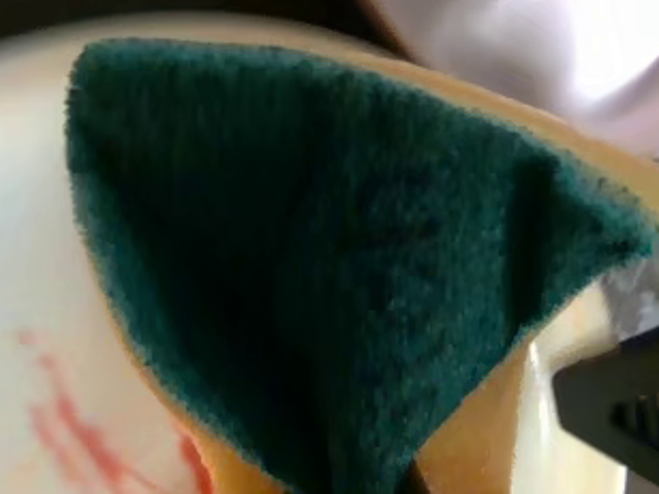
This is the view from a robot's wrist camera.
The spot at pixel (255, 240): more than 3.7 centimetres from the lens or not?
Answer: Yep
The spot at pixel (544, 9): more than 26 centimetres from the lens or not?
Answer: Nope
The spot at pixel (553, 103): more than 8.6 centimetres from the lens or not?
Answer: Yep
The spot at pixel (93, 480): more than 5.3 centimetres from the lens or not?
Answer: Yep
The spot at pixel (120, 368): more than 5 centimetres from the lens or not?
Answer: Yep
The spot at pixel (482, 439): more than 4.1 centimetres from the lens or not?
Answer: Yep
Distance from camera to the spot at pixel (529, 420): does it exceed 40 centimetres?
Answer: Nope
